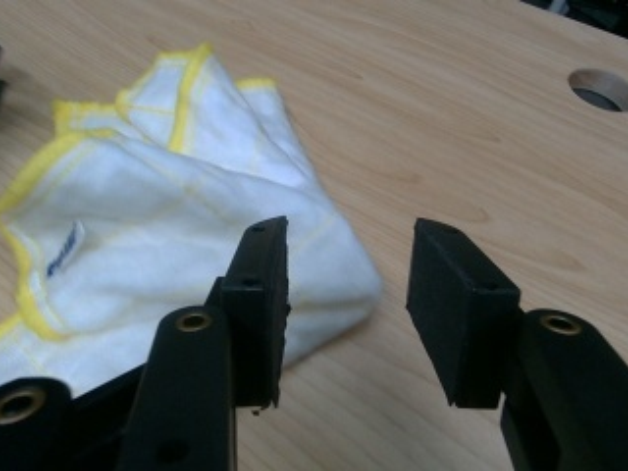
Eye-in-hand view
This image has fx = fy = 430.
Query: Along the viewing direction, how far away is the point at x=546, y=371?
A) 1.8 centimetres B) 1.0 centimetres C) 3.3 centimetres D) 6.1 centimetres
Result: D
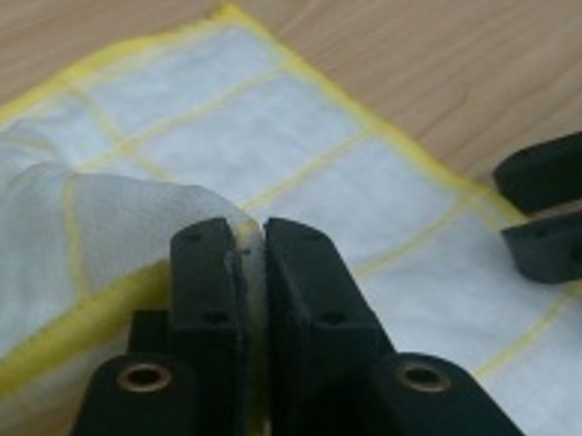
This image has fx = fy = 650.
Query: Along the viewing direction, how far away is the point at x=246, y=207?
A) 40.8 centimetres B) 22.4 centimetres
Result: B
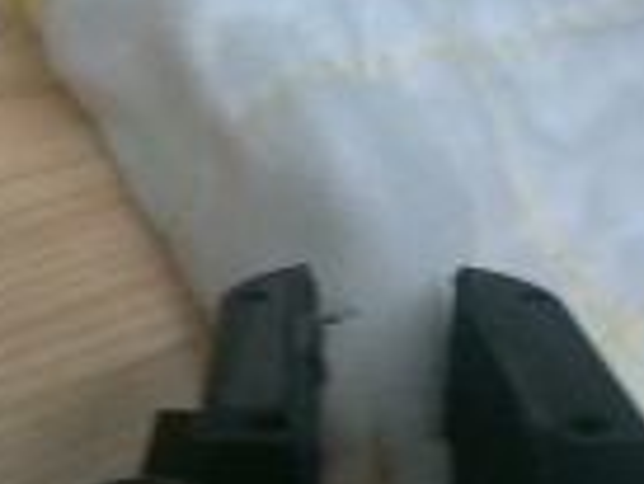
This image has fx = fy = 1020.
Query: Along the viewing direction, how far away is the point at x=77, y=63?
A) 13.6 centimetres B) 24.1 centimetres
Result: A
